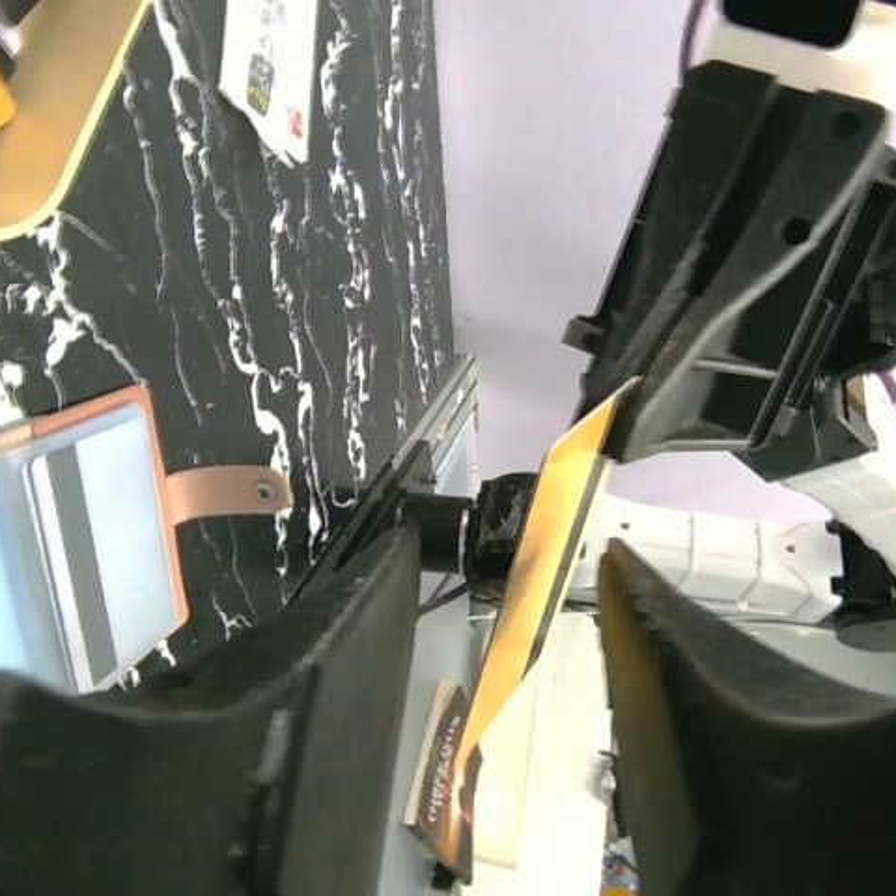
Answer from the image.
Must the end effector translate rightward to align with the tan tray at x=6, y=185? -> No.
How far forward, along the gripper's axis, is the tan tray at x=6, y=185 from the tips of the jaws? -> About 3.4 inches.
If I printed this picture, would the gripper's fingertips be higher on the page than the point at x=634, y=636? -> Yes.
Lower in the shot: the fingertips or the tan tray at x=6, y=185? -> The fingertips.
